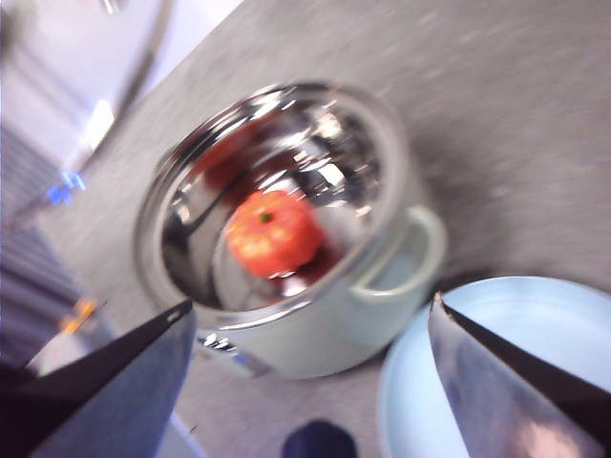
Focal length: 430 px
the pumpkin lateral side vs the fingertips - Left.
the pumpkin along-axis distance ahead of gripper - 21.0 centimetres.
